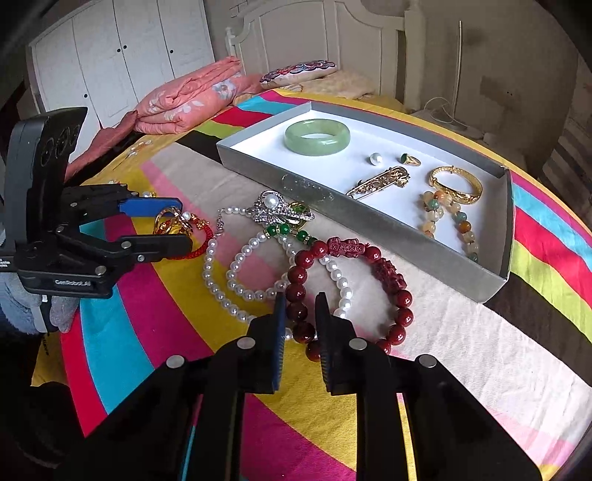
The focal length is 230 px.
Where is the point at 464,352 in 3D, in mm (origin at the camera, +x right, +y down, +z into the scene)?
(101, 65, 99)

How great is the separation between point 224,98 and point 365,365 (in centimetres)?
124.4

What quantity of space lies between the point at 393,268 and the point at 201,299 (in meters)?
0.130

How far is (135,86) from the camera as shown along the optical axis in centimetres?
125.6

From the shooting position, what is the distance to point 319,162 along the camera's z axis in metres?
0.230

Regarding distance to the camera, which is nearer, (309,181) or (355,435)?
(355,435)

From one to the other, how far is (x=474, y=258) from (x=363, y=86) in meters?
1.016

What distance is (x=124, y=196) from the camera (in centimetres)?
15.7

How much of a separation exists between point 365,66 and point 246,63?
3.459 ft

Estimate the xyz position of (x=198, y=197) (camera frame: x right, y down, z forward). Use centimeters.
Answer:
(-10.6, -5.0, 22.2)

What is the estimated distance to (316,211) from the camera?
183 mm

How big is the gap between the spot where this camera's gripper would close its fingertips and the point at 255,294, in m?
0.031

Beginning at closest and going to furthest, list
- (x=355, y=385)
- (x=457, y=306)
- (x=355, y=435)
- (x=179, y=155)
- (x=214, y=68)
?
(x=355, y=385) → (x=355, y=435) → (x=457, y=306) → (x=179, y=155) → (x=214, y=68)

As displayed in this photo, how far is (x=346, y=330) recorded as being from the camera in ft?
0.280

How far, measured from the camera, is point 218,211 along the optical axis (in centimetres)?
20.1

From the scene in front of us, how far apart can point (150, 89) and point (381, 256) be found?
7.656 ft

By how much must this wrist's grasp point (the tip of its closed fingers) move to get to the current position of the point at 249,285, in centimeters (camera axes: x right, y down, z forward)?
(-3.3, -0.9, 1.8)

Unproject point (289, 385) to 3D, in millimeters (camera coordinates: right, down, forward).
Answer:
(-4, 76, 106)

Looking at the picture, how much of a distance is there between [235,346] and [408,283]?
4.48 inches

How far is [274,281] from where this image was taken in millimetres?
148

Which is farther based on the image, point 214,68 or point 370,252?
point 214,68

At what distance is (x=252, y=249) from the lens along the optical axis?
0.551ft

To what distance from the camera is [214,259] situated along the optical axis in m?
0.166

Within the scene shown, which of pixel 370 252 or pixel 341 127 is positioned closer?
pixel 370 252

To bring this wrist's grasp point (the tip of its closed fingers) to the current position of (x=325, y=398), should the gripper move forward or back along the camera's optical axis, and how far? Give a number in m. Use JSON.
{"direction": "back", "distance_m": 0.030}

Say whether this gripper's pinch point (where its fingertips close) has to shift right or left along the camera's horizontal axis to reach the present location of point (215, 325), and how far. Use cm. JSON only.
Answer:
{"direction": "left", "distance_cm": 5.4}

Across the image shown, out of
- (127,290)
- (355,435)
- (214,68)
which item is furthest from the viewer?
(214,68)
